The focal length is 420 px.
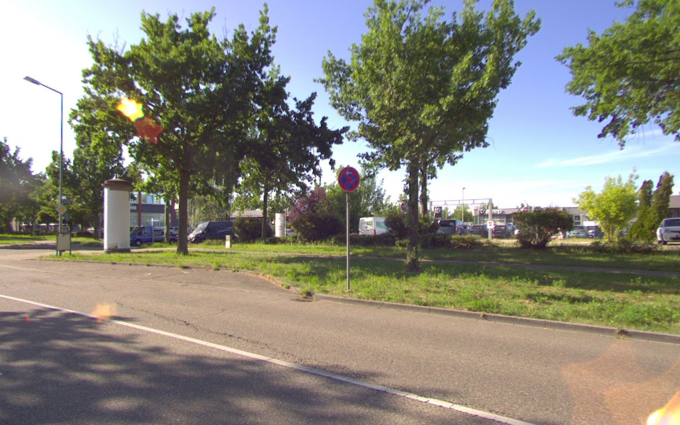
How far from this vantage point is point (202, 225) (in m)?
50.0

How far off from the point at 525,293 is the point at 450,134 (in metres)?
6.02

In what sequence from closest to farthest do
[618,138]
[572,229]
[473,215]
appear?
[572,229]
[618,138]
[473,215]

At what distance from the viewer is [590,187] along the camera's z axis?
87.3 ft

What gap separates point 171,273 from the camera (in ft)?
47.2

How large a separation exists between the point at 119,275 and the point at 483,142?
56.4ft

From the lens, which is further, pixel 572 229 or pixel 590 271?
pixel 572 229

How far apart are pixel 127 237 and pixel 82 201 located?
2567 cm

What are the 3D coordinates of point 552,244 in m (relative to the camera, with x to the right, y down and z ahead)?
(9.94, 1.48, 20.48)

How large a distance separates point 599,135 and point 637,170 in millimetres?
8299

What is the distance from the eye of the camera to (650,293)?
9.14m

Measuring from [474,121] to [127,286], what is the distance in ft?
34.2

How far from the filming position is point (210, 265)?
52.9 ft

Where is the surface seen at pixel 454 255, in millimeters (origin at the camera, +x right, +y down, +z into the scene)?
(5000, 1843, 18905)

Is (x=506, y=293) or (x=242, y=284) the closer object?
(x=506, y=293)

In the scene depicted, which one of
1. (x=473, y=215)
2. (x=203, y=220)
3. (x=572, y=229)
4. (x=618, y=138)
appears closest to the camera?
(x=572, y=229)

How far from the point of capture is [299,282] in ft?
38.8

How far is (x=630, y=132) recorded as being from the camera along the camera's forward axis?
2064 centimetres

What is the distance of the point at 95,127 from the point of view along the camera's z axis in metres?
15.4

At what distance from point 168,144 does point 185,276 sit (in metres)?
6.61

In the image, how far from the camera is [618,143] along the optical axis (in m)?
21.2

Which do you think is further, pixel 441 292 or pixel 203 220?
pixel 203 220

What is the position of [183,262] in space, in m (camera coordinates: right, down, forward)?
(-6.57, 2.04, 17.19)
